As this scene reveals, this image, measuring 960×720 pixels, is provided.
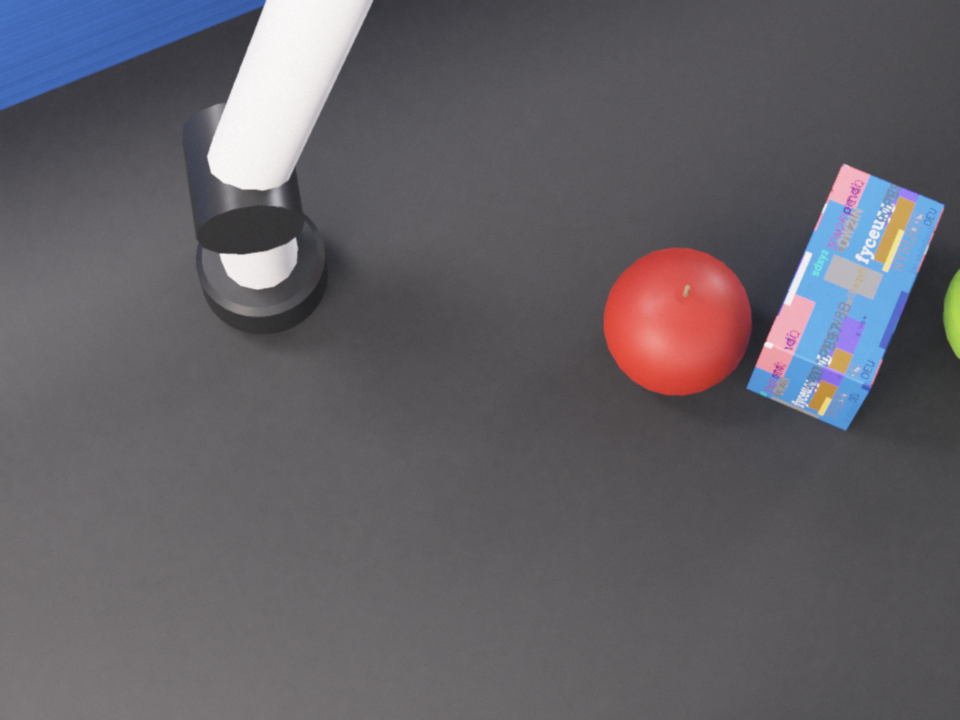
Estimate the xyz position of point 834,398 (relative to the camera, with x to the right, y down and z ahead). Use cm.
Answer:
(20.0, 2.2, 105.2)

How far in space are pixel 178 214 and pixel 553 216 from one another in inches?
8.96

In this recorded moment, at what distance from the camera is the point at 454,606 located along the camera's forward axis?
1043 mm

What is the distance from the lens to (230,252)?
1.002 metres

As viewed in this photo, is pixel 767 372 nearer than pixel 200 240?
No

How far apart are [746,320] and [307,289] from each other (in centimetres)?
25.2

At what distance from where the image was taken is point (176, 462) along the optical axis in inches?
42.21

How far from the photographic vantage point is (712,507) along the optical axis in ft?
3.500

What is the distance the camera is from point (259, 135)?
3.002ft

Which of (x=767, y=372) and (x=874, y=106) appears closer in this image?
(x=767, y=372)

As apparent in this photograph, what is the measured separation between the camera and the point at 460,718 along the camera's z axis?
1.021 meters

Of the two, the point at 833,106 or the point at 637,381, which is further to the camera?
the point at 833,106

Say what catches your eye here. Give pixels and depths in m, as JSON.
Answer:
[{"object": "box", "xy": [846, 297], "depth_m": 1.037}]

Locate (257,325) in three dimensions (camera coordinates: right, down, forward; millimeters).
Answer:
(-130, -20, 1085)

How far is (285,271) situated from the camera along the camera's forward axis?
3.507 feet

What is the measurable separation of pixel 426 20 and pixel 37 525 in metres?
0.398

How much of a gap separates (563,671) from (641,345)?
186mm

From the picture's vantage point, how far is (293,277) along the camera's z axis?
1077 millimetres
